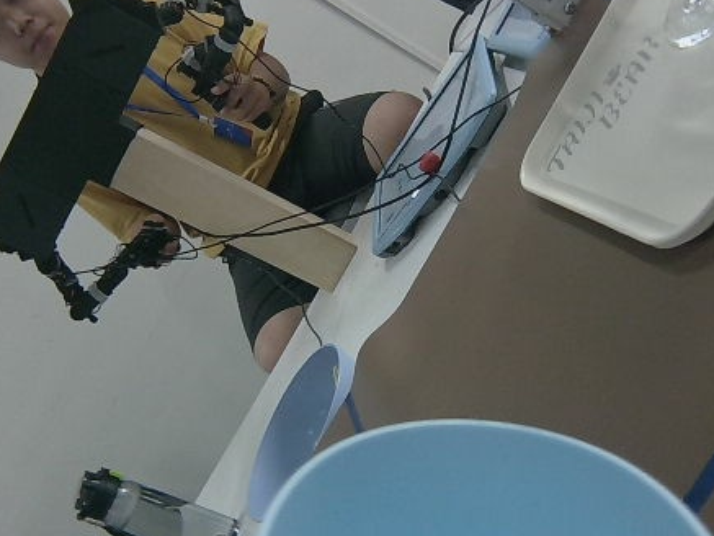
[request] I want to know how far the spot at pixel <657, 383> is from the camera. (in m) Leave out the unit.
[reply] 0.343
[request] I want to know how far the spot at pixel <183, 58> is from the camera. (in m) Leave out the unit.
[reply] 1.299
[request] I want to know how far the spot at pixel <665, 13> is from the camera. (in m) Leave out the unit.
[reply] 0.480
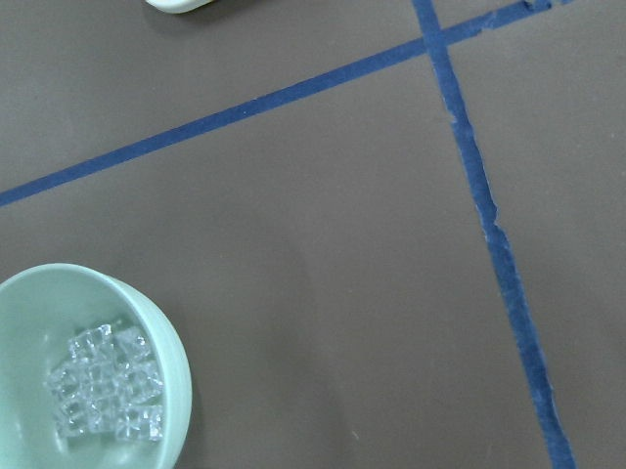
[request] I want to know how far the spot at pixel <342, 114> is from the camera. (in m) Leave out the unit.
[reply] 0.254
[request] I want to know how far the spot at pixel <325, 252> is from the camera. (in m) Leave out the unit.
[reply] 0.247
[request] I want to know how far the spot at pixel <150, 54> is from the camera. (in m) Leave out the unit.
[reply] 0.299
